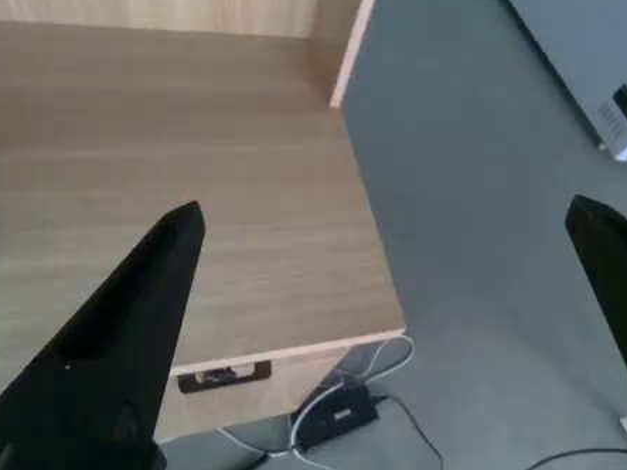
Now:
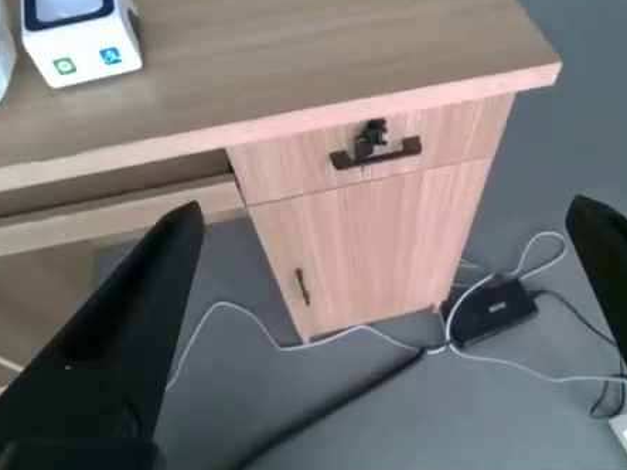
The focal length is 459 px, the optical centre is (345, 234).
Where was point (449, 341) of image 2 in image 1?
[293, 446]
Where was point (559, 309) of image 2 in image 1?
[398, 415]
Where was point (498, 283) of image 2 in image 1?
[347, 389]
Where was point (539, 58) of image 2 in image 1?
[389, 317]
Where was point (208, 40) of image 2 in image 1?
[50, 249]
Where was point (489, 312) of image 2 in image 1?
[334, 419]
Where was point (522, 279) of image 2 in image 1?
[369, 382]
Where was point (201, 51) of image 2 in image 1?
[39, 266]
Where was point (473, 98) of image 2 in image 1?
[323, 351]
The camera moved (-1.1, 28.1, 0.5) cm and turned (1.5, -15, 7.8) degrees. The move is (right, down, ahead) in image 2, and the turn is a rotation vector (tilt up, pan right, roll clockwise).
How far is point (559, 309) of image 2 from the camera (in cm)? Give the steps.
In image 1: (398, 415)
Lens distortion: small
Without the rotation = (398, 415) rotated by (-1.5, 15, -7.8) degrees = (556, 425)
Parallax in y = 425 - 309 = 116 px
Pixels from centre = 425 - 234 = 191 px
Depth = (focal length * move down - pixels from centre * move ahead) / parallax = (459 * 28.1 - 191 * 0.5) / 116 = (12897.9 - 95.5) / 116 = 12802.4 / 116 = 110.4 cm
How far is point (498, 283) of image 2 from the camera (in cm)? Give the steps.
In image 1: (347, 389)
Lens distortion: small
Without the rotation = (347, 389) rotated by (-1.5, 15, -7.8) degrees = (494, 399)
Parallax in y = 399 - 283 = 116 px
Pixels from centre = 399 - 234 = 165 px
Depth = (focal length * move down - pixels from centre * move ahead) / parallax = (459 * 28.1 - 165 * 0.5) / 116 = (12897.9 - 82.5) / 116 = 12815.4 / 116 = 110.5 cm
